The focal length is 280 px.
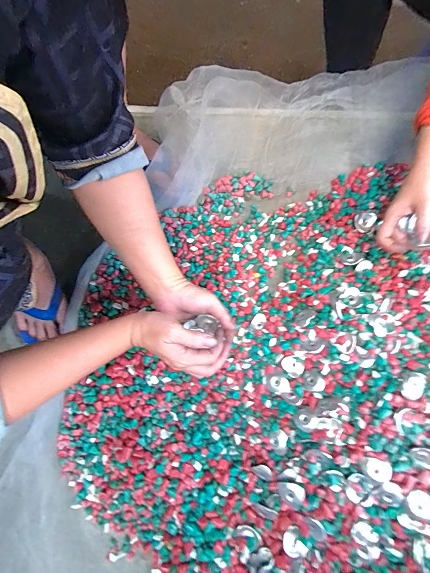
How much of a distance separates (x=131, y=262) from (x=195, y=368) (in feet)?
0.53

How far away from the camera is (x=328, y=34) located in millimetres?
512

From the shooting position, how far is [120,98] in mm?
262

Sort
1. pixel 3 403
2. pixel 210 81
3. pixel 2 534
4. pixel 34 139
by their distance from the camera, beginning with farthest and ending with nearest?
pixel 210 81 > pixel 2 534 > pixel 3 403 > pixel 34 139

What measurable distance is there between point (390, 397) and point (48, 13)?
21.08 inches

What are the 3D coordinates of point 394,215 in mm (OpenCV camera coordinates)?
(276, -109, 435)

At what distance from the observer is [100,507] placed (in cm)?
47.1

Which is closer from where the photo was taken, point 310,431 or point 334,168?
point 310,431

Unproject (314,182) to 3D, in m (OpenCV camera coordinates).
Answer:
(0.199, -0.208, 0.566)

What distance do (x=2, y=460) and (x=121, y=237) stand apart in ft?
1.49

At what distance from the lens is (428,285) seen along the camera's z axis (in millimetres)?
489

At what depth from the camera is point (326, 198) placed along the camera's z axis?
0.55 meters

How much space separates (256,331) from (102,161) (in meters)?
0.35

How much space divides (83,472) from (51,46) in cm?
56.8

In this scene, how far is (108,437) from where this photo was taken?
0.48m

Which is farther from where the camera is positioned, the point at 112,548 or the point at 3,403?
the point at 112,548

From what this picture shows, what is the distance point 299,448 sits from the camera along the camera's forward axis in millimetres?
432

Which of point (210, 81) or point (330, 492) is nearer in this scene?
point (330, 492)

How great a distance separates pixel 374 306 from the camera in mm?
472

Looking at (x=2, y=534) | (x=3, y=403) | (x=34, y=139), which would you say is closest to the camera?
(x=34, y=139)

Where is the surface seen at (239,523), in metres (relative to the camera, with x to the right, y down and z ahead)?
(0.038, 0.370, 0.442)

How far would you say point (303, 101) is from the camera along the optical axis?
551 millimetres

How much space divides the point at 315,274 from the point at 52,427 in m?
0.54
